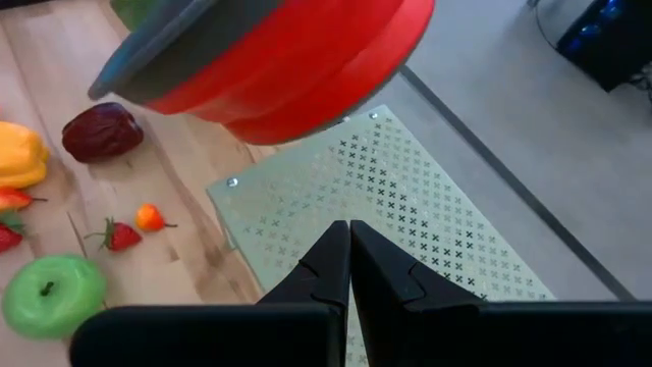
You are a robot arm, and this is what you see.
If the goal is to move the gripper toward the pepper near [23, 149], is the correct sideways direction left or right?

Left

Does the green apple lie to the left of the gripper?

Yes

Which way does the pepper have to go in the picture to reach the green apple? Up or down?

Down

